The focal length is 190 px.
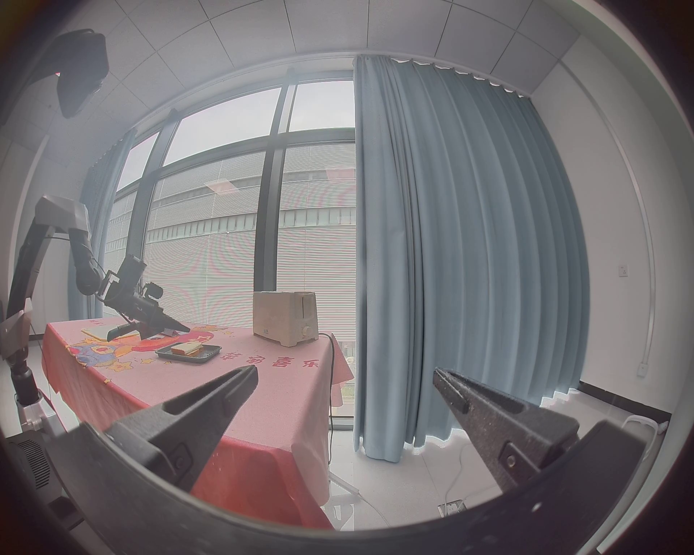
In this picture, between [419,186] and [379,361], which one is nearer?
[379,361]

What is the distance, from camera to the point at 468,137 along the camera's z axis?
91.9cm

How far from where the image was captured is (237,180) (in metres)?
1.18

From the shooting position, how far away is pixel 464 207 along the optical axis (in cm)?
90.2

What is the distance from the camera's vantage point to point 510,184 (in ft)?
2.98

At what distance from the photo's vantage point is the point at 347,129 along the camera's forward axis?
111.7 centimetres

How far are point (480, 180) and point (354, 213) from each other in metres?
0.79

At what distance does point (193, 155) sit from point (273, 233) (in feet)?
3.79

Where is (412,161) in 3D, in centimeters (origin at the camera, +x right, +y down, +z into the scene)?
(35.8, -64.6, 91.7)

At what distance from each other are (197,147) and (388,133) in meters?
1.69

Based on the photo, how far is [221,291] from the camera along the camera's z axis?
1.15 metres

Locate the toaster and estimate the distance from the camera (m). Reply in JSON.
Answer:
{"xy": [283, 317], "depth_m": 0.537}

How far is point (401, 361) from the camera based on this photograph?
31.14 inches

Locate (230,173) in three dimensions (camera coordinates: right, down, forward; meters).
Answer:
(-0.888, -0.799, 1.186)

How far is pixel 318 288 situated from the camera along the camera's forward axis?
3.598 feet

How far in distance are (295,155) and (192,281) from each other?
3.853 feet

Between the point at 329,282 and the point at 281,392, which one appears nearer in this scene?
the point at 281,392

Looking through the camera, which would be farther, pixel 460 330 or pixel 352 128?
pixel 352 128
